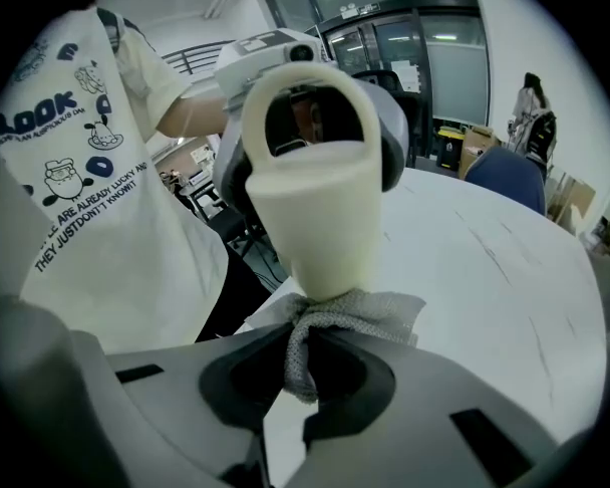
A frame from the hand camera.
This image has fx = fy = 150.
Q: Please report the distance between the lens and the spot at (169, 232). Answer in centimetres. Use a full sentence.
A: The camera is separated from the spot at (169, 232) by 15.9 cm.
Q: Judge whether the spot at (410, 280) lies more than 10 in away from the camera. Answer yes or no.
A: no
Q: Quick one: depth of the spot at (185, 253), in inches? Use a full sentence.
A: Looking through the camera, the spot at (185, 253) is about 6.7 in away.
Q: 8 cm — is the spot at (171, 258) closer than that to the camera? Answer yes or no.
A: no
